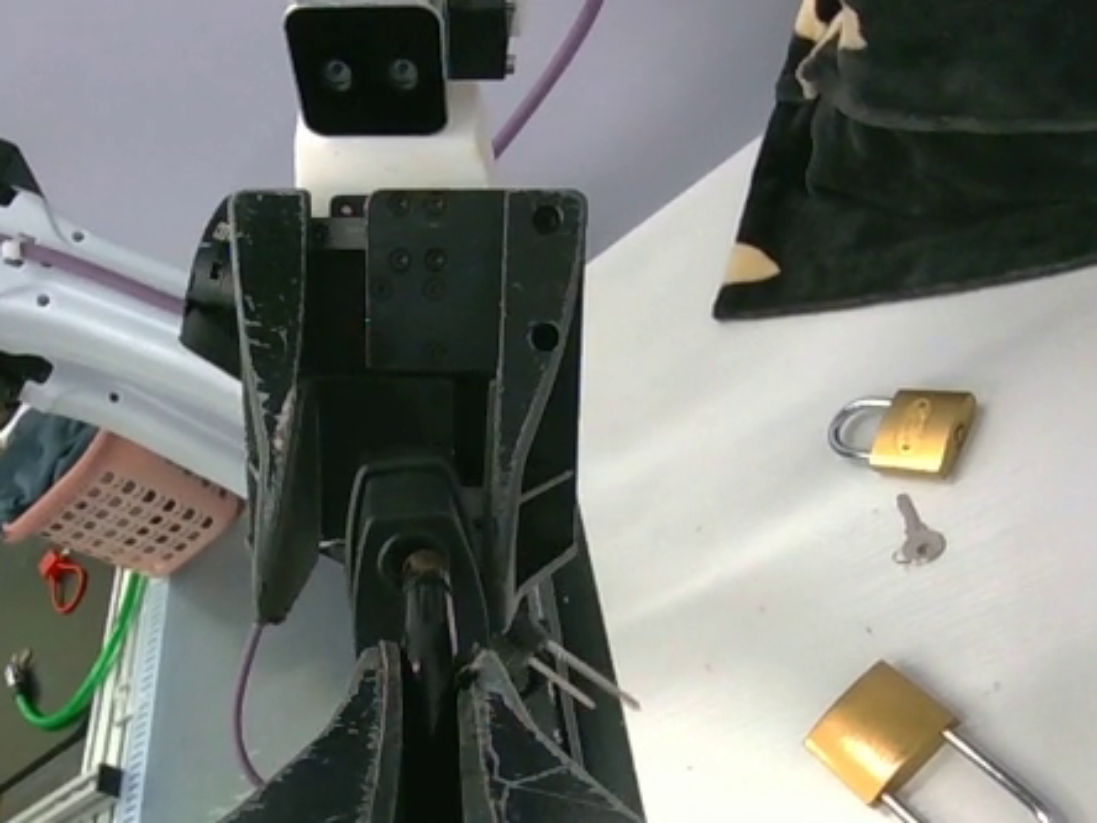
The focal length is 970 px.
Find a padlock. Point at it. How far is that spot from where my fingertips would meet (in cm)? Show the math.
Where the fingertips would meet: pixel (437, 666), depth: about 14.9 cm
Padlock: pixel (925, 423), depth: about 50.0 cm
Ahead = object depth - fingertip depth = 50.0 - 14.9 = 35.1 cm
Right of the fingertips: about 25.0 cm
Down from the fingertips: about -8.6 cm
Distance = sqrt(ahead^2 + right^2 + down^2) = sqrt(35.1^2 + 25.0^2 + (-8.6)^2) = 43.9 cm
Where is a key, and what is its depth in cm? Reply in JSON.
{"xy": [925, 542], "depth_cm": 48.9}
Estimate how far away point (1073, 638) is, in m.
0.424
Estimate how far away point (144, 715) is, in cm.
96.5
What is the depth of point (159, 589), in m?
1.060
